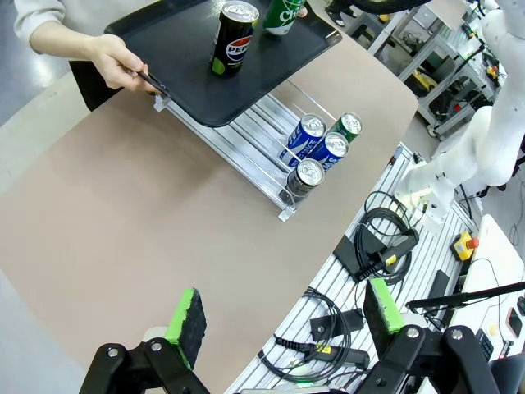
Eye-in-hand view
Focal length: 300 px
Q: The dark tray at pixel 170,33 is fixed in place; which horizontal direction should the Pepsi can at pixel 310,129 be shifted to reach it?
(A) right
(B) left
A: (B) left
Q: Picture-wise, does getting the dark tray at pixel 170,33 to the green can at pixel 349,125 require moving it down or up?
(A) down
(B) up
A: (A) down
Q: in the frame, does the green can at pixel 349,125 sit left or right of the dark tray at pixel 170,33?
(A) left
(B) right
A: (B) right
Q: For grasp planning: is the width of the Pepsi can at pixel 310,129 more than 10 centimetres?
(A) Yes
(B) No
A: (B) No
Q: Find the dark tray at pixel 170,33 in the image. Is the rack at pixel 250,143 to the right or left of it?
(A) right
(B) left
A: (A) right
Q: Judging by the image, which way, down or up, should the dark tray at pixel 170,33 go to reach the Pepsi can at pixel 310,129?
(A) down
(B) up
A: (A) down
